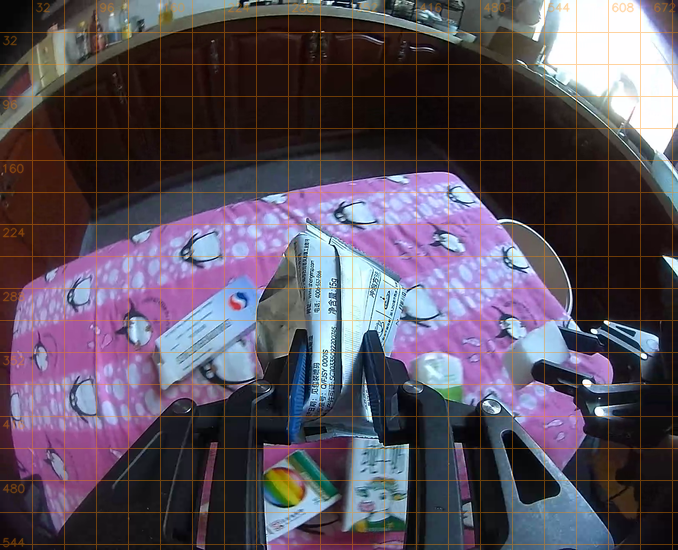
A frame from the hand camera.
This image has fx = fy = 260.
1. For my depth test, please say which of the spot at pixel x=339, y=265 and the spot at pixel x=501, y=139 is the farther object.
The spot at pixel x=501, y=139
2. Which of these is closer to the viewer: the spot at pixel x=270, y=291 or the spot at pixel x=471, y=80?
The spot at pixel x=270, y=291
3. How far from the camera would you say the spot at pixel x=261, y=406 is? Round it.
7 cm
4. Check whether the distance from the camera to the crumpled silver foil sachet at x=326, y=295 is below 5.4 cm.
No
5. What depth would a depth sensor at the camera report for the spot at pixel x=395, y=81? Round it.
102 cm
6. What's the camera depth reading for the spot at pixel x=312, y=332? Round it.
11 cm
